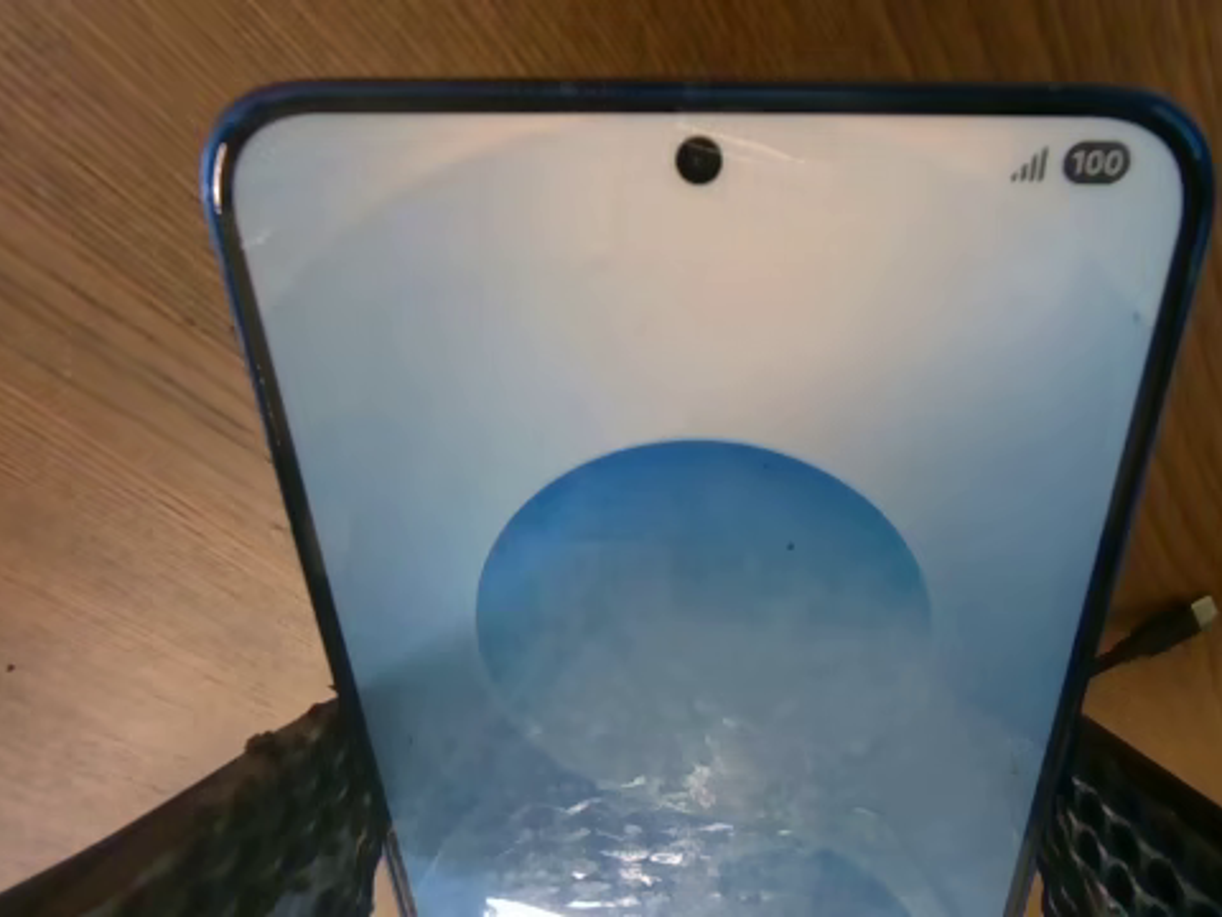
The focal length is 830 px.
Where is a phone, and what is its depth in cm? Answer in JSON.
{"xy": [709, 347], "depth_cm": 6.5}
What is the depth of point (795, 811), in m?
0.090
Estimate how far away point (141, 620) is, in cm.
21.2
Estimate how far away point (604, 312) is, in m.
0.064
